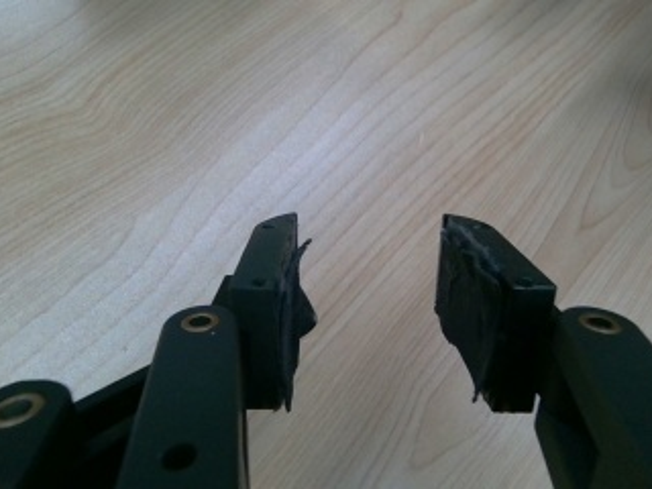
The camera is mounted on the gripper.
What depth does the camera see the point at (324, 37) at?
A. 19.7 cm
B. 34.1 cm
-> A
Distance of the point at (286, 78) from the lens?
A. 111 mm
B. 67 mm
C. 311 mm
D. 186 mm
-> D
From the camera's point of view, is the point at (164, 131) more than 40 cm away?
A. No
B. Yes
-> A
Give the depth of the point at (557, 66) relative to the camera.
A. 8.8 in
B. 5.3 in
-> A
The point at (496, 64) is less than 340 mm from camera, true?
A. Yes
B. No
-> A
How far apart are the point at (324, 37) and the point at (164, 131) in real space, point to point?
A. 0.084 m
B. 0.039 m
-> A
